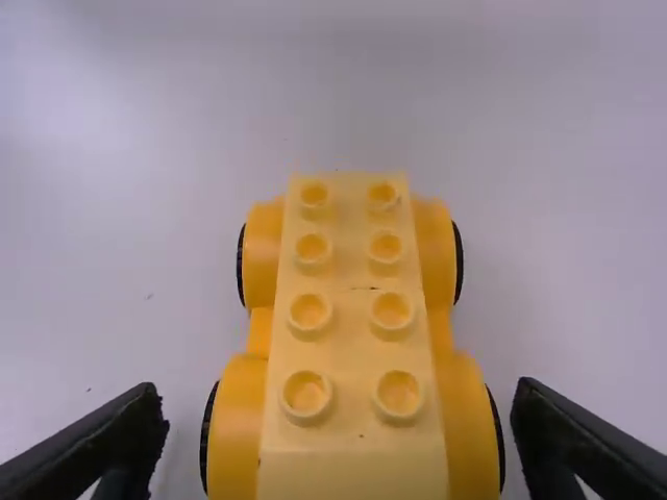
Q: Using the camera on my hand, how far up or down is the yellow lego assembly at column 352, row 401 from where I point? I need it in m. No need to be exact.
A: Up: 0.02 meters.
